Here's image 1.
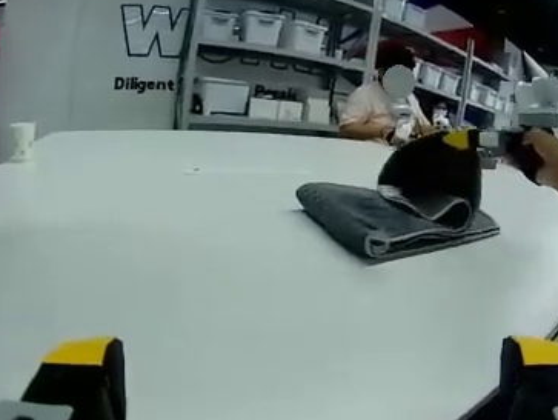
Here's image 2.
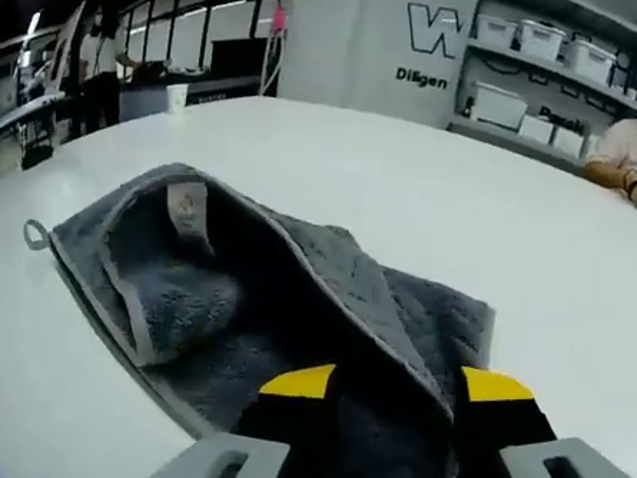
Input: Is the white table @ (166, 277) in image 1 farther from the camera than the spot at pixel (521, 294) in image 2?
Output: Yes
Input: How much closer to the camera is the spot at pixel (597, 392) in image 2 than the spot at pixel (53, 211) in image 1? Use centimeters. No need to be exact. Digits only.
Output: 25
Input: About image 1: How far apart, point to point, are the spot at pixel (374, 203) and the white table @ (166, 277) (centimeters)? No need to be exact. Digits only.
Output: 31
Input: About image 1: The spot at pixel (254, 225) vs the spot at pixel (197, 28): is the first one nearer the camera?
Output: Yes
